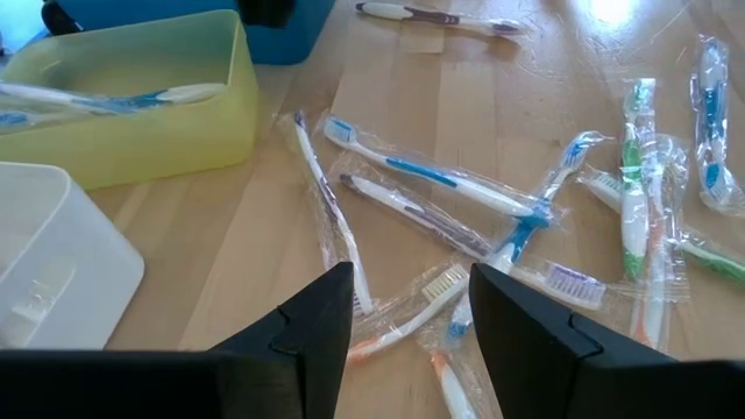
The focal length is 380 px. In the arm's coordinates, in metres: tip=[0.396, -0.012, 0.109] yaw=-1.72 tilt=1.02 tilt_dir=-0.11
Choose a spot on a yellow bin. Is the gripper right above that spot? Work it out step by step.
Yellow bin: pixel (130, 59)
Where the gripper would land: (410, 380)
Offset right in the image ≈ -0.233 m
Offset up in the image ≈ 0.261 m
Image right, in the arm's axes = (cos(yaw), sin(yaw)) = (cos(-1.72), sin(-1.72)) = (-0.149, -0.989)
Image up, in the arm's axes = (-sin(yaw), cos(yaw)) = (0.989, -0.149)
Move = offset right × image right + offset up × image up = -0.233 × (-0.149, -0.989) + 0.261 × (0.989, -0.149) = (0.293, 0.192) m
Goal = tip + move = (0.396, -0.012) + (0.293, 0.192) = (0.689, 0.180) m
Distance to move = √(0.293² + 0.192²) = 0.350 m
Lined up (within 0.02 m)? 0.350 ≥ 0.02, so no
